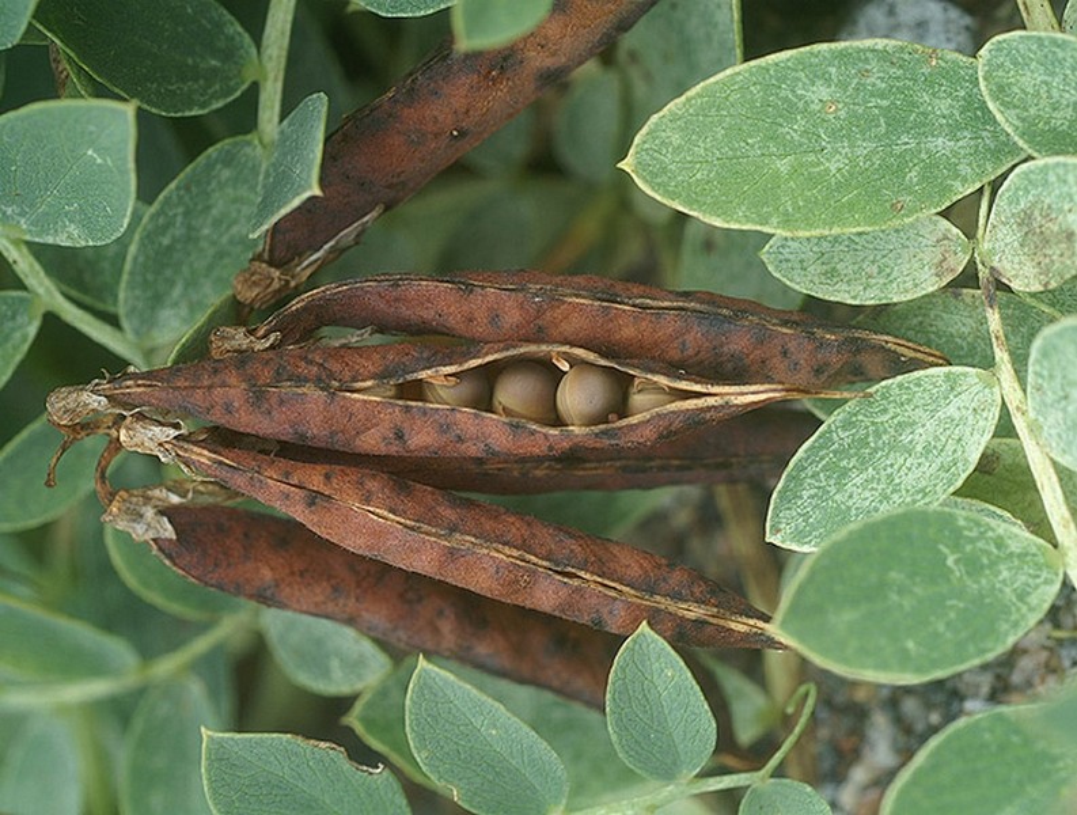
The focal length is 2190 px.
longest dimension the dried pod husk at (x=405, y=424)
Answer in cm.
5 centimeters

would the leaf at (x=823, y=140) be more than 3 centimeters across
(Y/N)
N

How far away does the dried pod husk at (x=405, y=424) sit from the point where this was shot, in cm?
15 centimeters

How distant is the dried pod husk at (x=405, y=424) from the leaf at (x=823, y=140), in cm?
3 centimeters

